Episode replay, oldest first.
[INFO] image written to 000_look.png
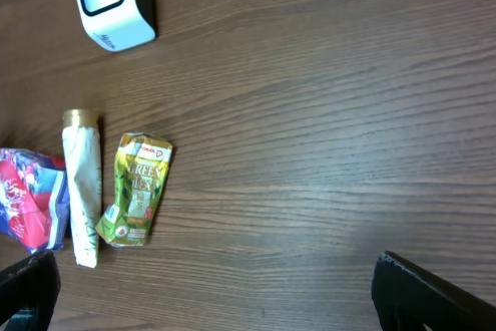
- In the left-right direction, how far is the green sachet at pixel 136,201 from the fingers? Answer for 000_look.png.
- 0.094m to the left.
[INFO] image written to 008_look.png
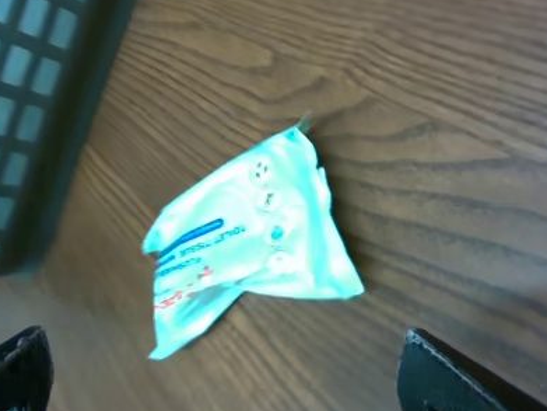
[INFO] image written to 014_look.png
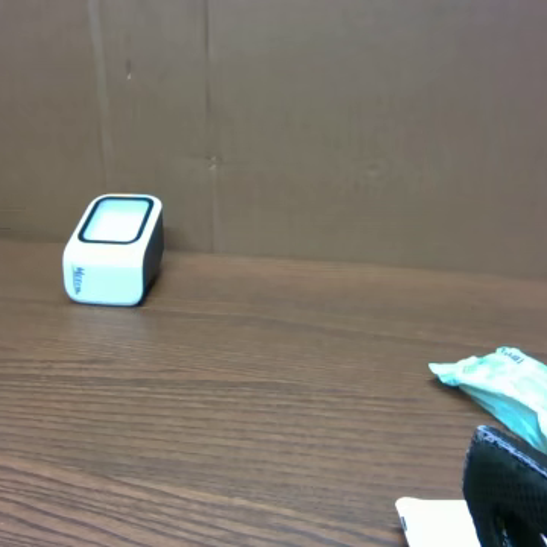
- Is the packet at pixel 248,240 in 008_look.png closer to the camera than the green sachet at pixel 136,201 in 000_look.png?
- Yes.
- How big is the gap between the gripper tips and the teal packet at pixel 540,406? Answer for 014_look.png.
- 0.335m.
